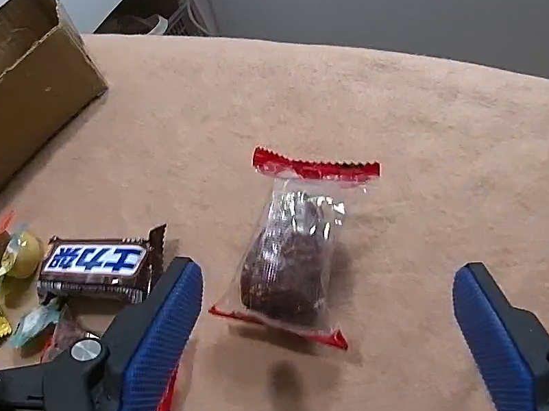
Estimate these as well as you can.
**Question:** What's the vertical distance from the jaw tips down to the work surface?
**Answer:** The tips are 3.9 cm up.

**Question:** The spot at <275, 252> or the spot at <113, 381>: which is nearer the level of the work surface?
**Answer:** The spot at <275, 252> is lower.

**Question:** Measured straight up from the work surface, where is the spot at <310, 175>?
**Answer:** It's 2.8 cm up.

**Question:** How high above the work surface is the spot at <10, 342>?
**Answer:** It's 0.0 cm up.

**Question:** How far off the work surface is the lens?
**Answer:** The camera is at 16.4 cm.

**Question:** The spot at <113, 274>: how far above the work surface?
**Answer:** It's 1.8 cm up.

